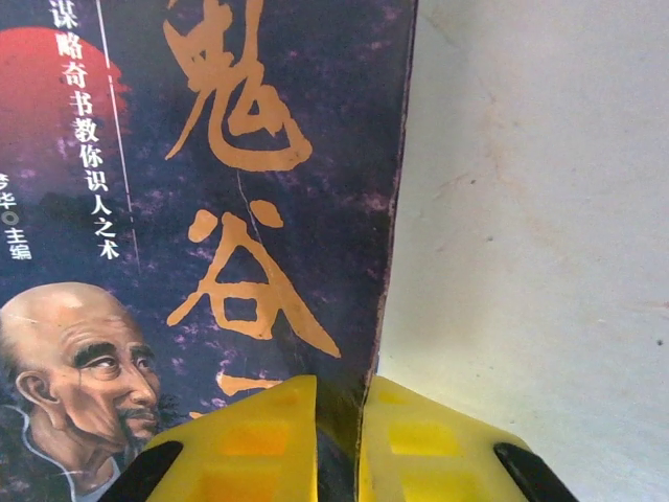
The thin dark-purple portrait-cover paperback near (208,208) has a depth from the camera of 8.8 cm.
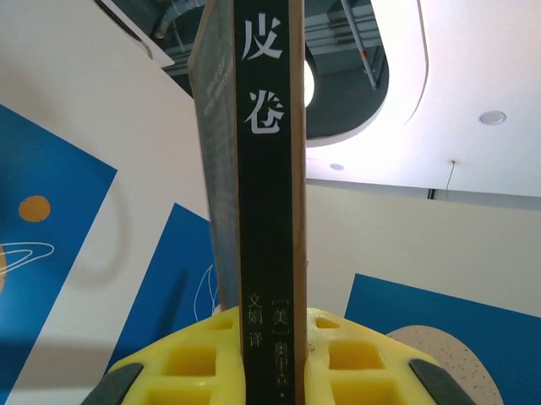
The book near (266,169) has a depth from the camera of 6.3 cm.
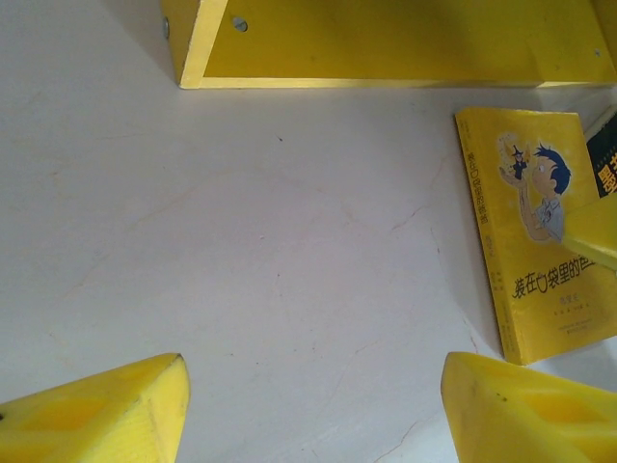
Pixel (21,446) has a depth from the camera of 5.8 cm.
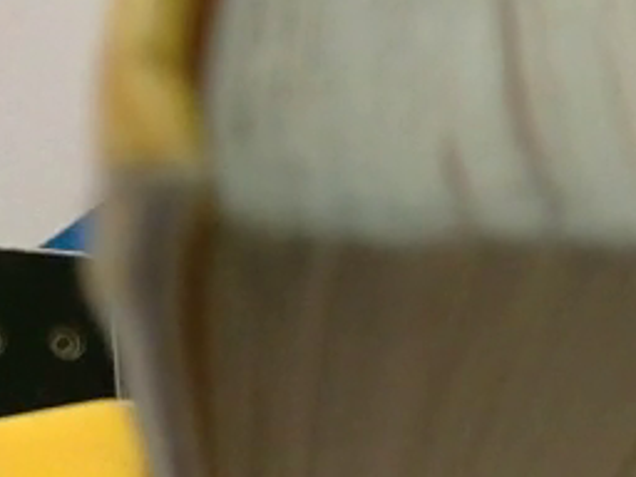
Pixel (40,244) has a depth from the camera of 77.2 cm.
